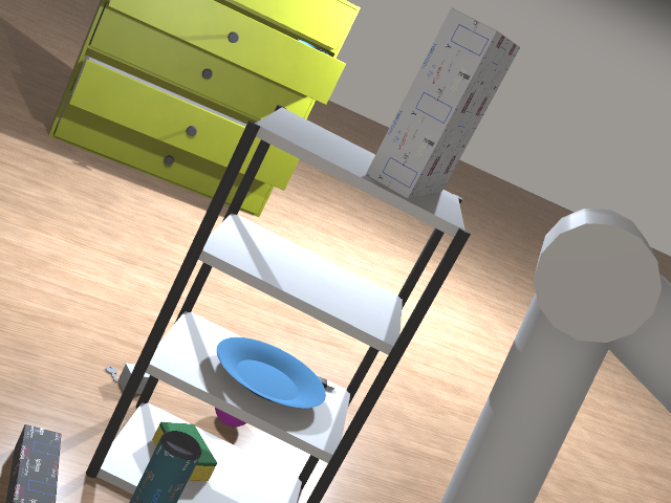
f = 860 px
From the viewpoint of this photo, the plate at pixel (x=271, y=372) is 121 cm away.
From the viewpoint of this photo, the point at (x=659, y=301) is 67 cm away.
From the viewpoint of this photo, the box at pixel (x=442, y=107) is 98 cm away.
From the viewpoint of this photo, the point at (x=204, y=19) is 214 cm away.
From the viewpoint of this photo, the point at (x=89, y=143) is 233 cm away.
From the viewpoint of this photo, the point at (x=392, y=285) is 255 cm away.
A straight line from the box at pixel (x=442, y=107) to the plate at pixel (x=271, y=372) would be 46 cm long.
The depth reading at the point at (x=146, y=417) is 129 cm.
